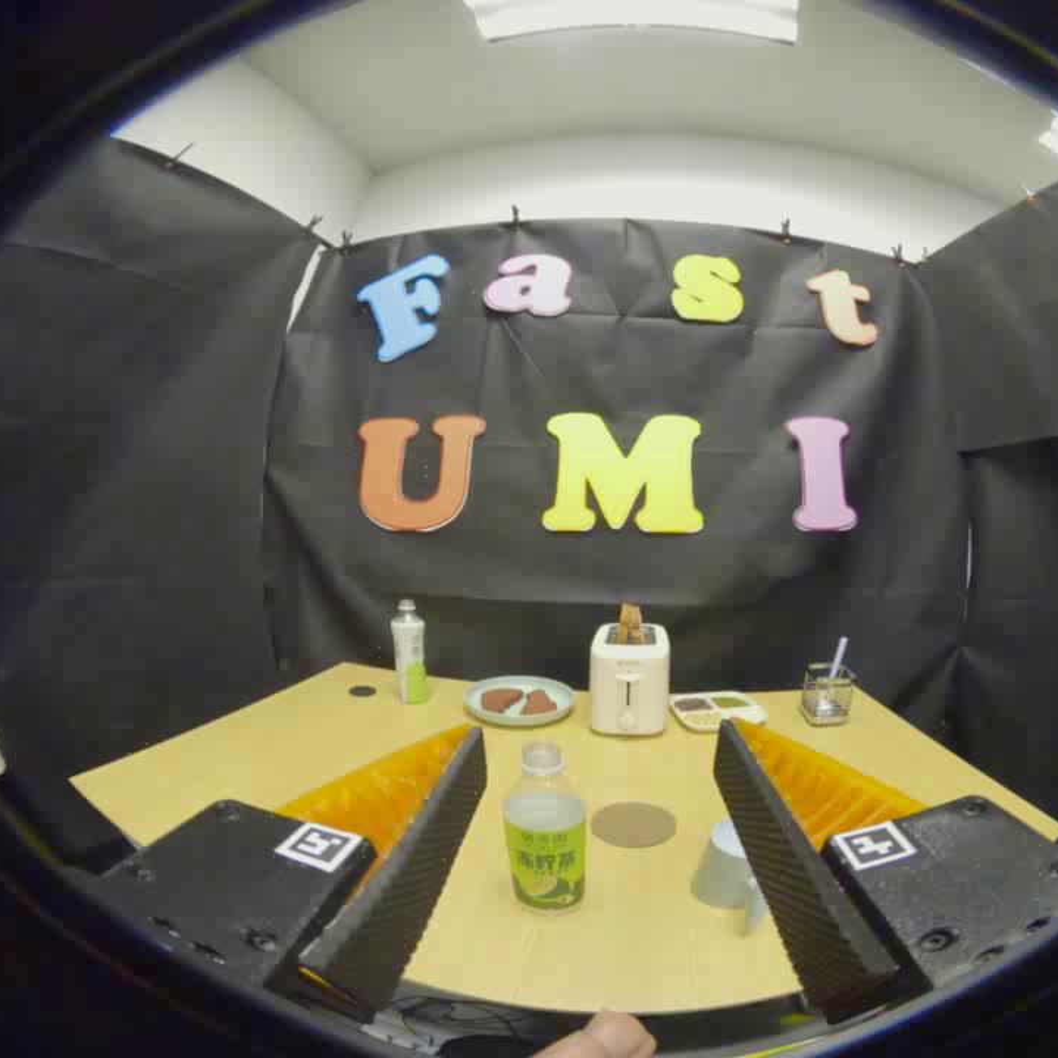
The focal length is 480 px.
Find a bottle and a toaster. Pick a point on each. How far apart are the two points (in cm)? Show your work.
Bottle: at (545, 830), depth: about 25.8 cm
Toaster: at (631, 676), depth: about 69.3 cm
Difference in the image plane: about 9.0 cm
Depth difference = 69.3 - 25.8 = 43.5 cm
Straight-line distance = sqrt(difference in the image plane^2 + depth difference^2) = sqrt(9.0^2 + 43.5^2) = 44.4 cm
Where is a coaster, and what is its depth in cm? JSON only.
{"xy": [634, 823], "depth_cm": 43.3}
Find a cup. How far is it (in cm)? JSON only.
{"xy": [725, 864], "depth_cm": 27.4}
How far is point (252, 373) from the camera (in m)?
0.890
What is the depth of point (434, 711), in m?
0.752
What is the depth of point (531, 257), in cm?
105.9
